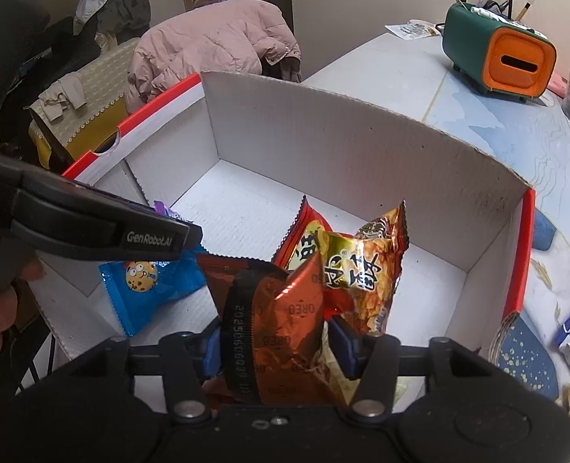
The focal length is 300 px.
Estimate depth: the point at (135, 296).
Maybe 0.201 m.

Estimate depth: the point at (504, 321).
Maybe 0.104 m.

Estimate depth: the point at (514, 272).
Maybe 0.116 m.

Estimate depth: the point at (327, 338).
Maybe 0.121 m.

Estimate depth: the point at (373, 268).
Maybe 0.164 m.

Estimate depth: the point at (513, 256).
Maybe 0.126 m.

